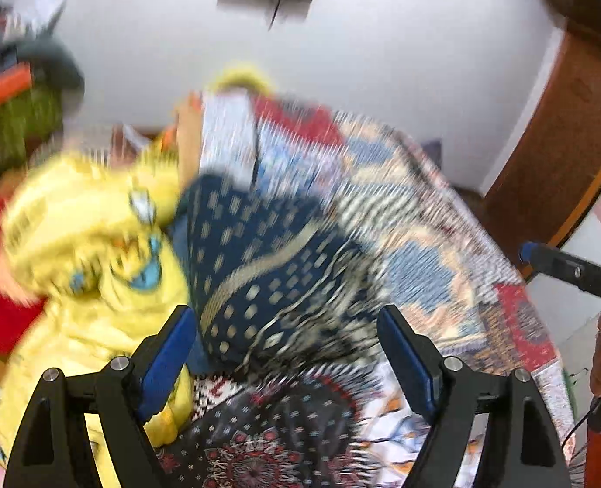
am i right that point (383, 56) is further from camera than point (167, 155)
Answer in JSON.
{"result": true}
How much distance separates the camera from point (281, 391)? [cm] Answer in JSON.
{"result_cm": 24.4}
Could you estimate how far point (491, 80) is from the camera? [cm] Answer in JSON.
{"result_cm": 118.9}
